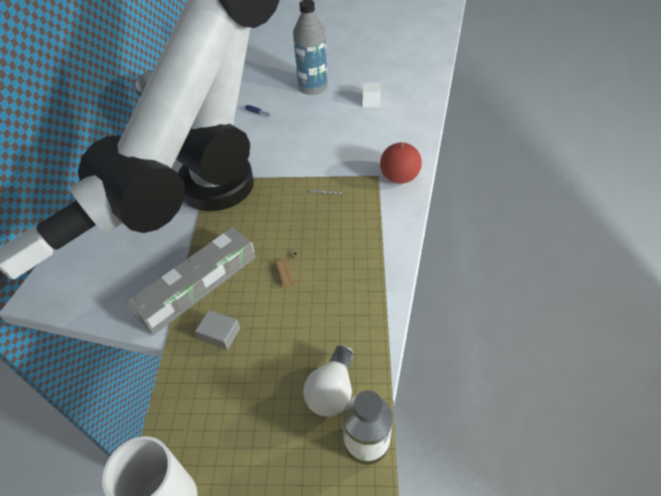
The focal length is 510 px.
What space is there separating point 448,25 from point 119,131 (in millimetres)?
825

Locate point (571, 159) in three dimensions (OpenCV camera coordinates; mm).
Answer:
(1074, -392, 2266)

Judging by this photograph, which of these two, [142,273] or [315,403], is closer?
[315,403]

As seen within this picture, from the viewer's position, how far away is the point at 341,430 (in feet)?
2.033

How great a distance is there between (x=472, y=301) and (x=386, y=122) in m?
0.979

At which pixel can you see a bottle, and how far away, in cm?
(367, 427), 53.0 cm

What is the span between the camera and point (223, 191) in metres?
0.852

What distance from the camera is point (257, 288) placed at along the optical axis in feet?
2.504

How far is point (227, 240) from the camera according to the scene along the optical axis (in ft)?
2.542

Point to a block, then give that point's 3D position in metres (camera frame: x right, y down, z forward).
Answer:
[371, 95], at (0.083, -0.310, 1.033)

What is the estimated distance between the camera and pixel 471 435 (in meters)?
1.498

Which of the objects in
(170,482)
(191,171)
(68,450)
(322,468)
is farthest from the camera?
(68,450)

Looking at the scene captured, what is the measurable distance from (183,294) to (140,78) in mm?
505

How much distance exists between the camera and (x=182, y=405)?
64.8 centimetres

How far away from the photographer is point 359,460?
1.924ft

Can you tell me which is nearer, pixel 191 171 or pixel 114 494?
pixel 114 494

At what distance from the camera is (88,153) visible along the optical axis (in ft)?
2.286

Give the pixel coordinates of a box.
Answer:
[192, 280]

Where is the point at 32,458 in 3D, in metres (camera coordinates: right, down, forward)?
(-0.881, 0.622, 1.502)

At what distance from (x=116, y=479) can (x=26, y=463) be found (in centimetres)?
125.5
